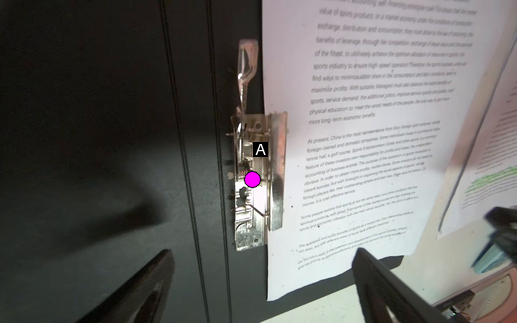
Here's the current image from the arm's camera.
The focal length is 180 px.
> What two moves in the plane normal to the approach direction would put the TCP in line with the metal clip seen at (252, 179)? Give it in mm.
left: 4, up: 25
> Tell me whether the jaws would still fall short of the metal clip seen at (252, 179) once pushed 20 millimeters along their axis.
Yes.
